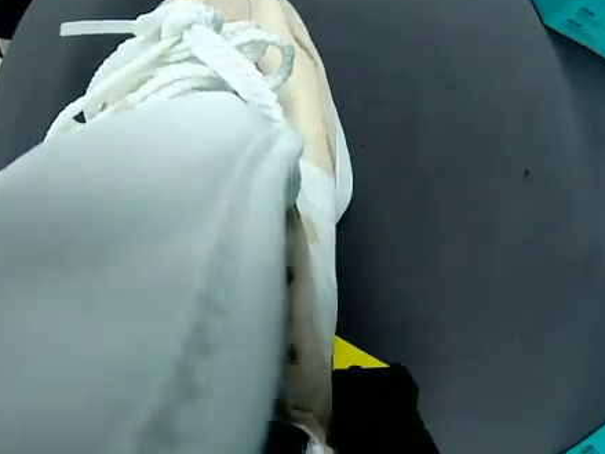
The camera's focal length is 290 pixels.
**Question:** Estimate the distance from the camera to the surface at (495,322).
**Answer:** 5.7 in.

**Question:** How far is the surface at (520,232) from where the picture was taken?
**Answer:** 5.7 in.

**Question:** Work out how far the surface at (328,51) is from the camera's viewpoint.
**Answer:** 6.1 in.

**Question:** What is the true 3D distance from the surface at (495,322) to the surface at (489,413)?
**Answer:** 3.0 in.

